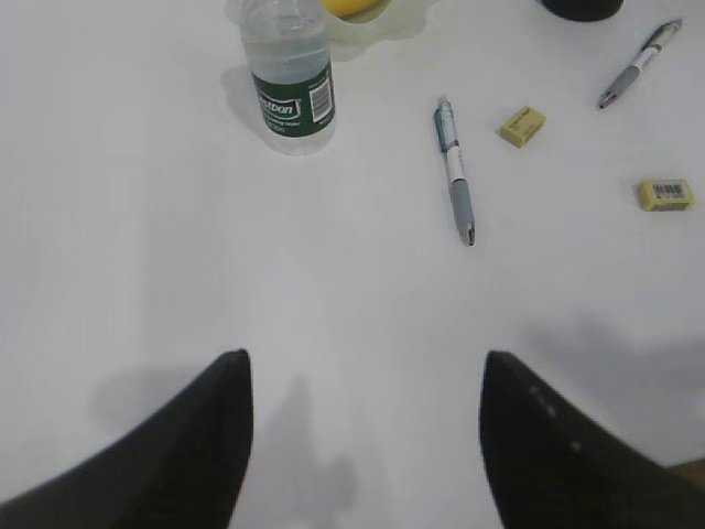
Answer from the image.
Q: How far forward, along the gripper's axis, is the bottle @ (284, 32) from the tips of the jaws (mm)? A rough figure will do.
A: 272 mm
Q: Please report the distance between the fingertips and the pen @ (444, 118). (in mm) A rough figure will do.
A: 352 mm
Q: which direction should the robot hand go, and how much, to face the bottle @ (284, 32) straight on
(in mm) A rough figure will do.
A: Left by 47 mm and up by 74 mm
